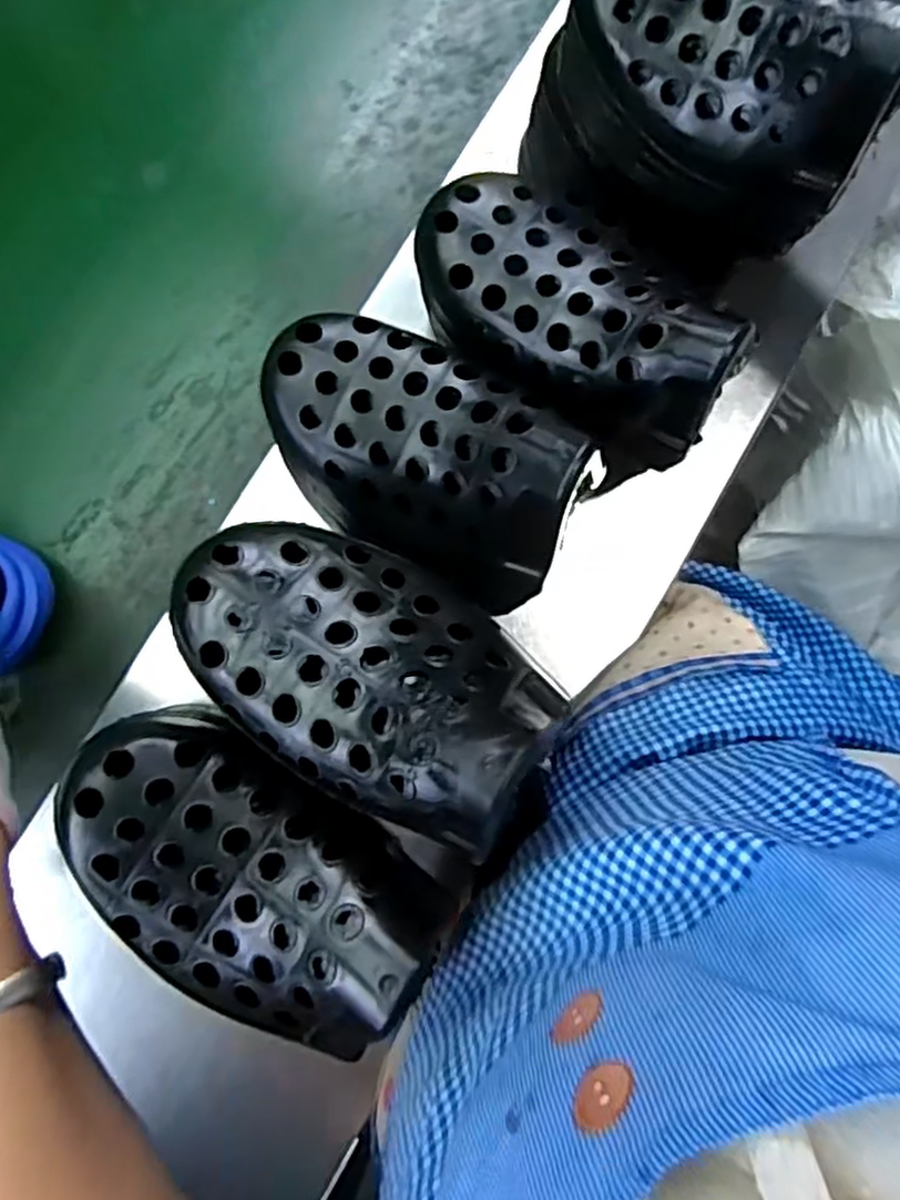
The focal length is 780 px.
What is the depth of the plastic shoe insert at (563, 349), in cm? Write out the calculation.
Edge pixels: (415, 231), (703, 427)
Actual size: about 14.4 cm
Apparent size = sqrt((703 - 415)^2 + (427 - 231)^2) = 348 px
Depth = focal length * actual size / apparent size = 780 * 14.4 / 348 = 32.3 cm
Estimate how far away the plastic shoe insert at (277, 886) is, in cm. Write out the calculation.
Edge pixels: (71, 765), (411, 999)
Actual size: about 14.1 cm
Apparent size = sqrt((411 - 71)^2 + (999 - 765)^2) = 413 px
Depth = focal length * actual size / apparent size = 780 * 14.1 / 413 = 26.6 cm
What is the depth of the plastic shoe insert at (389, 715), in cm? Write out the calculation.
Edge pixels: (179, 571), (536, 771)
Actual size: about 13.7 cm
Apparent size = sqrt((536 - 179)^2 + (771 - 571)^2) = 409 px
Depth = focal length * actual size / apparent size = 780 * 13.7 / 409 = 26.1 cm
